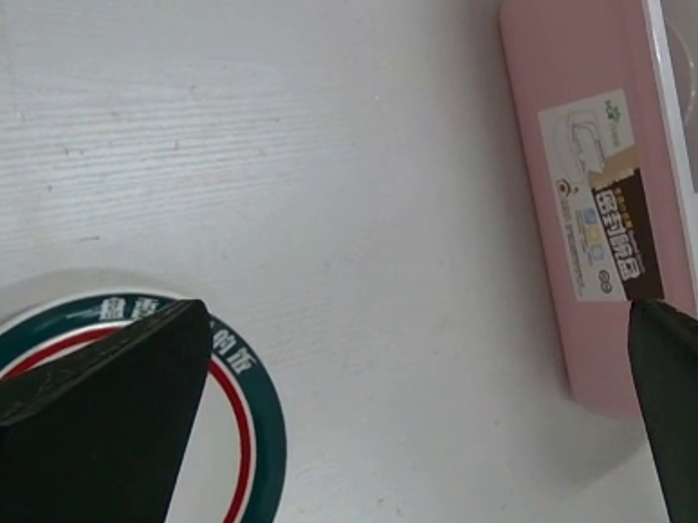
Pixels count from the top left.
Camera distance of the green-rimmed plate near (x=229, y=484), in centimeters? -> Approx. 38.0 centimeters.
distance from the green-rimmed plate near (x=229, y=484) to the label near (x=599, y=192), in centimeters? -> Approx. 31.1 centimeters.
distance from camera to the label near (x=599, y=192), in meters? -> Approx. 0.511 meters.
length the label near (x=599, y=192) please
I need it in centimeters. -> Approx. 14.8 centimeters.
